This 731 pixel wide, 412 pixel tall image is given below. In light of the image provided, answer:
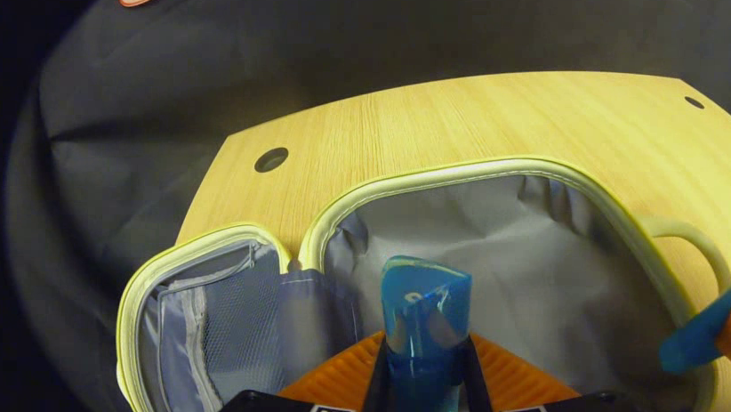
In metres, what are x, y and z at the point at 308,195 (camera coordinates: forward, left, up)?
(0.340, 0.070, 0.015)

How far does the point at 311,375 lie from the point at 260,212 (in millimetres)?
278

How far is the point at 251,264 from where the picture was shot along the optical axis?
0.225 metres

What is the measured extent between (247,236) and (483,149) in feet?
0.922

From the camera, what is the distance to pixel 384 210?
219 mm

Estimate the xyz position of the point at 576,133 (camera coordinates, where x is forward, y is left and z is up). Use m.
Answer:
(0.298, -0.281, 0.119)

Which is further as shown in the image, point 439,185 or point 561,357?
point 439,185

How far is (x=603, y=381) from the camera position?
10.1 centimetres

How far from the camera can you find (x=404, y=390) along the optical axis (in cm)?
10.7

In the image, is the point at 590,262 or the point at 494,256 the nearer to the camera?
the point at 590,262

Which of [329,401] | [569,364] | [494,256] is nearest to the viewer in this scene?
[329,401]

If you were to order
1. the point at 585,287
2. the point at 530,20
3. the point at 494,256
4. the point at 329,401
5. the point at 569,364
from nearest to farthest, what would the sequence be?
1. the point at 329,401
2. the point at 569,364
3. the point at 585,287
4. the point at 494,256
5. the point at 530,20

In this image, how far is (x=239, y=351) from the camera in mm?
179

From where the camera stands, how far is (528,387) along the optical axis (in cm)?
7.0

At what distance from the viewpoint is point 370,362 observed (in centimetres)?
10.8

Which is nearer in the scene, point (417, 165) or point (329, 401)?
point (329, 401)

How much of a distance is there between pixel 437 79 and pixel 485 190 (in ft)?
1.099

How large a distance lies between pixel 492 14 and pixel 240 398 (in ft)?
1.683

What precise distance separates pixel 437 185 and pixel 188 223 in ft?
1.225

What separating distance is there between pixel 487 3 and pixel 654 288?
0.442 metres

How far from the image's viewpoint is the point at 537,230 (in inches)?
7.53

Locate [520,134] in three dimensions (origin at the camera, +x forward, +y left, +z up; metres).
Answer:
(0.321, -0.198, 0.109)

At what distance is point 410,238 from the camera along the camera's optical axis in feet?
0.746
